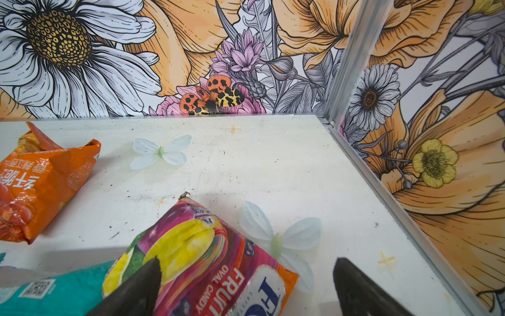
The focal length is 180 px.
**Question:** Does the crinkly orange plastic snack packet located at x=44, y=171 miss out on being the less distant of it and the teal packet located at x=67, y=294 from the lens?
**Answer:** Yes.

**Question:** From the camera's view, is it false that the crinkly orange plastic snack packet located at x=44, y=171 is to the left of the gripper?
**Answer:** No.

**Question:** Which way does the teal packet located at x=67, y=294 travel if it's shoved inward, toward the photo's middle, left or right?
**Answer:** Right.

**Question:** To hide the crinkly orange plastic snack packet located at x=44, y=171, which half of the photo should you cover, the right or left?
**Answer:** Left.

